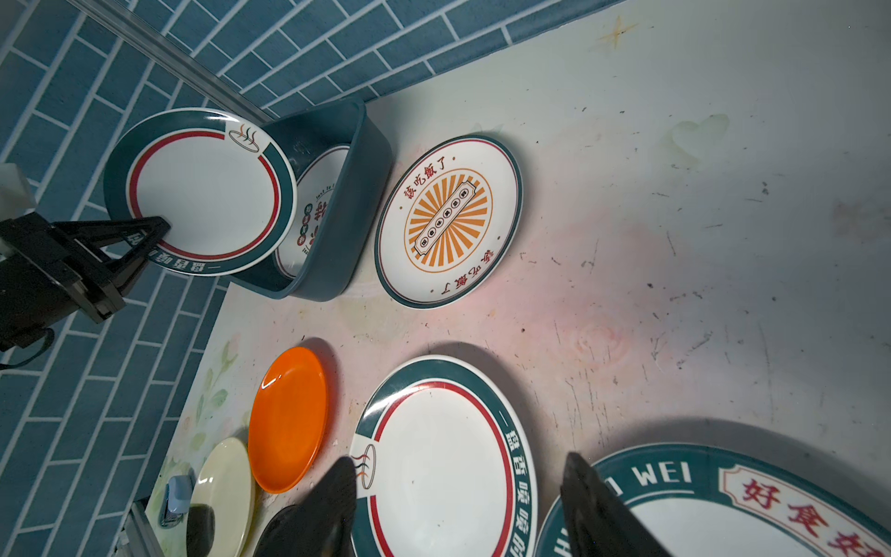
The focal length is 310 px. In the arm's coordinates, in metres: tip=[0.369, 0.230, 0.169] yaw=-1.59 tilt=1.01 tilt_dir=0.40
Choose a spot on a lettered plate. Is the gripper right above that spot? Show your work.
Lettered plate: at (447, 494)
Where the gripper would land: (575, 452)
Error right in the image ~ -0.106 m
Error up in the image ~ -0.030 m
Image right, in the arm's axes = (cos(yaw), sin(yaw)) = (cos(-1.59), sin(-1.59)) = (-0.019, -1.000)
Image up, in the arm's axes = (-sin(yaw), cos(yaw)) = (1.000, -0.019)
Move = error right * image right + error up * image up = -0.106 * (-0.019, -1.000) + (-0.030) * (1.000, -0.019) = (-0.028, 0.107) m
New position = tip + move = (0.369, 0.230) + (-0.028, 0.107) = (0.341, 0.337) m
Length of the move = sqrt((-0.028)**2 + 0.107**2) = 0.111 m
Lined up (within 0.02 m)? 0.111 >= 0.02, so no
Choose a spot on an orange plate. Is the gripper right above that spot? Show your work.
Orange plate: at (289, 414)
Where the gripper would land: (575, 452)
Error right in the image ~ -0.335 m
Error up in the image ~ 0.035 m
Image right, in the arm's axes = (cos(yaw), sin(yaw)) = (cos(-1.59), sin(-1.59)) = (-0.019, -1.000)
Image up, in the arm's axes = (-sin(yaw), cos(yaw)) = (1.000, -0.019)
Move = error right * image right + error up * image up = -0.335 * (-0.019, -1.000) + 0.035 * (1.000, -0.019) = (0.041, 0.334) m
New position = tip + move = (0.369, 0.230) + (0.041, 0.334) = (0.410, 0.564) m
Length of the move = sqrt(0.041**2 + 0.334**2) = 0.337 m
Lined up (within 0.02 m)? 0.337 >= 0.02, so no
